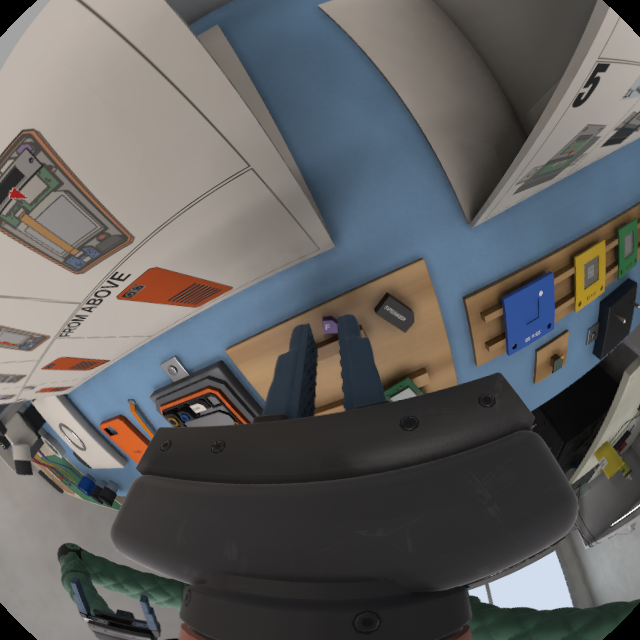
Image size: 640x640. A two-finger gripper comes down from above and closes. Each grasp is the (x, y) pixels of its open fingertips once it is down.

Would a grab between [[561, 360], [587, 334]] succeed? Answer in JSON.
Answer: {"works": false, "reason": "misses"}

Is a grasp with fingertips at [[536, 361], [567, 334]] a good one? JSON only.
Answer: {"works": false, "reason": "misses"}

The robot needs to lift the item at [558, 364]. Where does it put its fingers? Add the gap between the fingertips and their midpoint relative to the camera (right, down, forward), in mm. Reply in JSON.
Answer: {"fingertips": [[542, 371], [565, 349]], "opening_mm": 38, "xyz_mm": [245, 42, 188]}

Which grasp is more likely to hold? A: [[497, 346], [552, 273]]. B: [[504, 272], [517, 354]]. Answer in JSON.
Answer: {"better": "B", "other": "blocked"}

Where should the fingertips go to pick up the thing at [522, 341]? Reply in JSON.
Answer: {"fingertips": [[523, 265], [527, 347]]}

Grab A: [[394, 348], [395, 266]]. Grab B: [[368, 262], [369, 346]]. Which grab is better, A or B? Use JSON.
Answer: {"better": "A", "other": "slips"}

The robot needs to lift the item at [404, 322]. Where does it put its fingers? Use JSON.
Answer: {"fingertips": [[378, 331], [412, 289]]}

